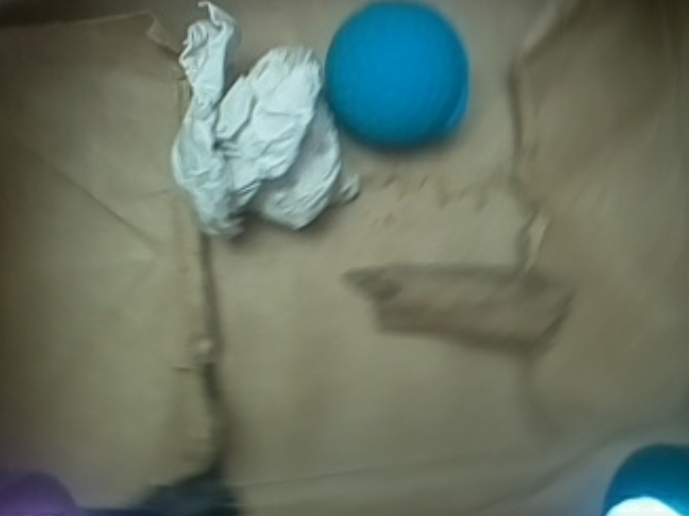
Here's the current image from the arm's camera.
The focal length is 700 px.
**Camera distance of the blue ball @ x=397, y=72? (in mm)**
181

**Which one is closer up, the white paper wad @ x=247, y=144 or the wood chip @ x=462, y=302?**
white paper wad

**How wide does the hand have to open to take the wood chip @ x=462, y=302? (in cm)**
2.2

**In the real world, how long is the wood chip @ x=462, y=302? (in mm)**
56

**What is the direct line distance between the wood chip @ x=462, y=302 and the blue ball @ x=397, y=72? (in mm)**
69

